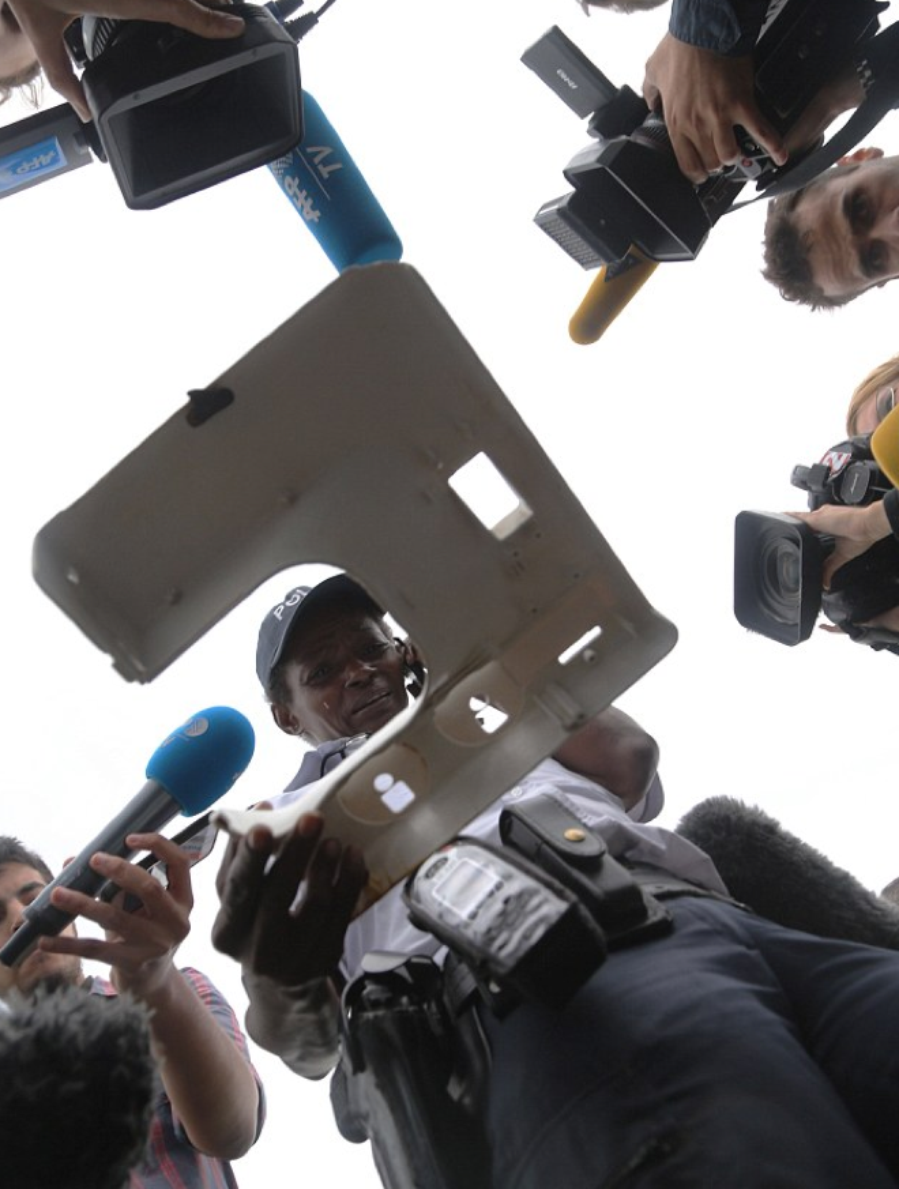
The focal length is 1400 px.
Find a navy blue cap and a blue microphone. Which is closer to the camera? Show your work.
Navy blue cap: at (292, 614), depth ≈ 186.7 cm
Blue microphone: at (334, 195), depth ≈ 133.3 cm
Comparison: 133.3 < 186.7
Closer to the camera: blue microphone
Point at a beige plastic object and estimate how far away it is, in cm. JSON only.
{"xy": [377, 520], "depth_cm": 125.6}
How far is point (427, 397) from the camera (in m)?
1.230
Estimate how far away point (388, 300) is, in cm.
120.9
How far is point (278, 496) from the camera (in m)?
1.240
